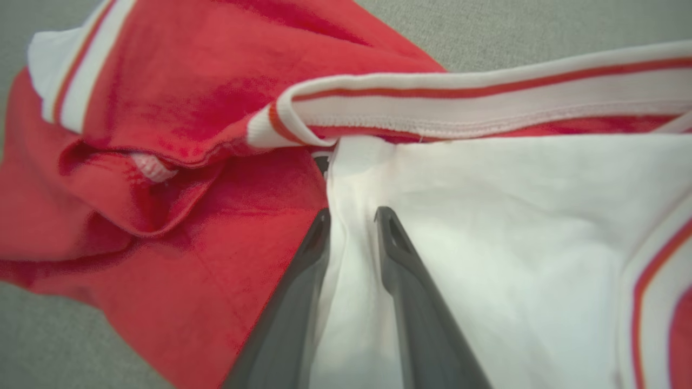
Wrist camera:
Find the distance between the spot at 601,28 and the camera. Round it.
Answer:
16 cm
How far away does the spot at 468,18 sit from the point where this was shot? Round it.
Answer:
16 cm
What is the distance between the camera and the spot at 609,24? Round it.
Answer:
16 cm
